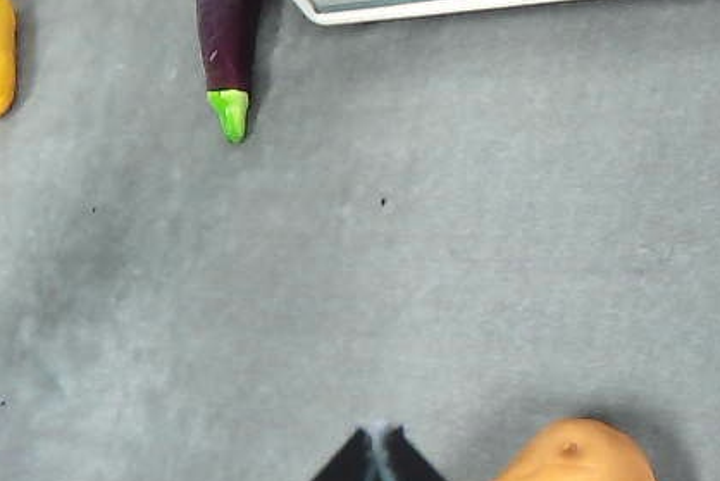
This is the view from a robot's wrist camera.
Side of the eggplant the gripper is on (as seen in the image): right
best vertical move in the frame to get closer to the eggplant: up
